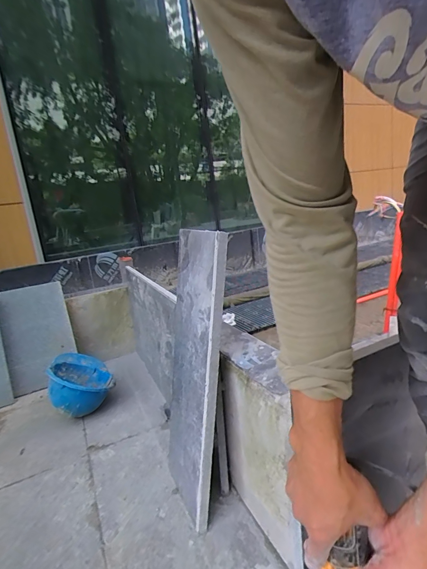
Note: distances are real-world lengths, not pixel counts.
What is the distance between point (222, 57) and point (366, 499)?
1.375 feet

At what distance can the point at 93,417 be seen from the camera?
1.09 m

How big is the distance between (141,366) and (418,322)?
120.8 centimetres

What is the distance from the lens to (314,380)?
31.3 cm

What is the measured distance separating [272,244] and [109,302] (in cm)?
130.0

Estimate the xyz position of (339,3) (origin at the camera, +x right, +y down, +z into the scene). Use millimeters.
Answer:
(69, -154, 180)

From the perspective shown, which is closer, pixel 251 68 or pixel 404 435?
pixel 251 68

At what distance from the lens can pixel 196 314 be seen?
643mm

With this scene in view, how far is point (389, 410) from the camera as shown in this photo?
0.50 meters

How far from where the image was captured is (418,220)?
1.324ft

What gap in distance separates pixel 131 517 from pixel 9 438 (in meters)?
0.58

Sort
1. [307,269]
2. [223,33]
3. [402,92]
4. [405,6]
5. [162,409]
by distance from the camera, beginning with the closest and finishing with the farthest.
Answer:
[405,6] < [402,92] < [223,33] < [307,269] < [162,409]

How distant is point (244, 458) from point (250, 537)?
0.14 metres

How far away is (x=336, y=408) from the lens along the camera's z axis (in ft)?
1.06

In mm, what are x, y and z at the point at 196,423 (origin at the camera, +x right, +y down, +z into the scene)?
(-34, 276, 653)

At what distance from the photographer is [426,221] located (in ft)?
1.29

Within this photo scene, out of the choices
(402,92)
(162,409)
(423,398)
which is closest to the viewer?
(402,92)

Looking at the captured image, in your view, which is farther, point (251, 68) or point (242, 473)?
point (242, 473)

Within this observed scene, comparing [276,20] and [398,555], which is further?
[398,555]

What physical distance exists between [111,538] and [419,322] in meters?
0.71

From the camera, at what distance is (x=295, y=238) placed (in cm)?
30.9

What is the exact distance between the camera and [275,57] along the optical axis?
0.723 feet

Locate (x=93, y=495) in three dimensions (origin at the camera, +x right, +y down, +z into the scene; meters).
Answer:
(-0.285, 0.502, 0.780)
